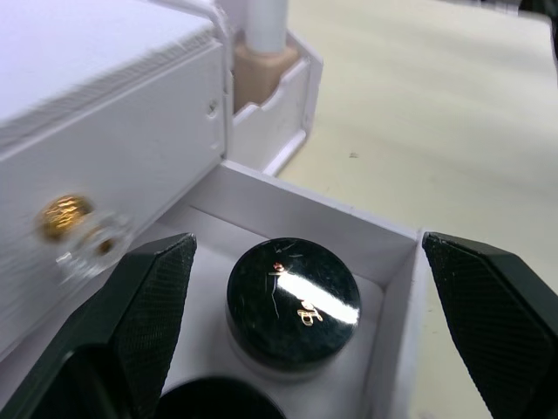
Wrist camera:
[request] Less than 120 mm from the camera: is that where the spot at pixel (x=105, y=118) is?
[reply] yep
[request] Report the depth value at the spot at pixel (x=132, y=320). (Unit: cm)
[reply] 6.2
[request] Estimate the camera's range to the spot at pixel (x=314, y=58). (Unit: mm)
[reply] 219
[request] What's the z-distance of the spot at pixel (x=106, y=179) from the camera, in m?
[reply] 0.091
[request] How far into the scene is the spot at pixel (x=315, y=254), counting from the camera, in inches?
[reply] 5.1
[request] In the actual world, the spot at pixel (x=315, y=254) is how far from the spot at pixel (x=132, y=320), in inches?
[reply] 3.1
